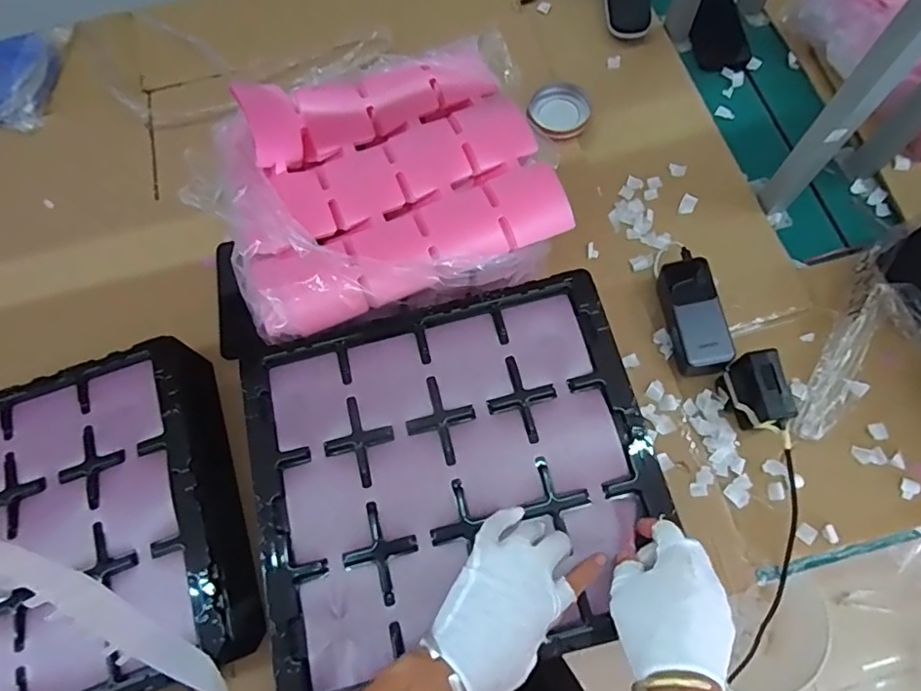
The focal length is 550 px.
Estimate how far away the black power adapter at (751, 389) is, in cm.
60.7
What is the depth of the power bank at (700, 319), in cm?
65.7
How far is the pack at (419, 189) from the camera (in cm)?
61.8
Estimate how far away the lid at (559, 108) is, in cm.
77.3
